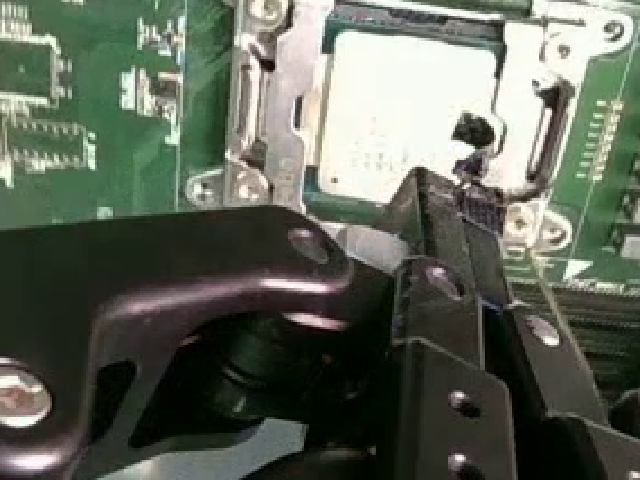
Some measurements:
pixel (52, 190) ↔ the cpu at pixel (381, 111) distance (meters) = 0.089
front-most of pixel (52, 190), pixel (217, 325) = pixel (217, 325)
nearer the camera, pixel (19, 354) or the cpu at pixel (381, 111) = pixel (19, 354)
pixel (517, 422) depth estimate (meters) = 0.107
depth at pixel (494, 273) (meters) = 0.138
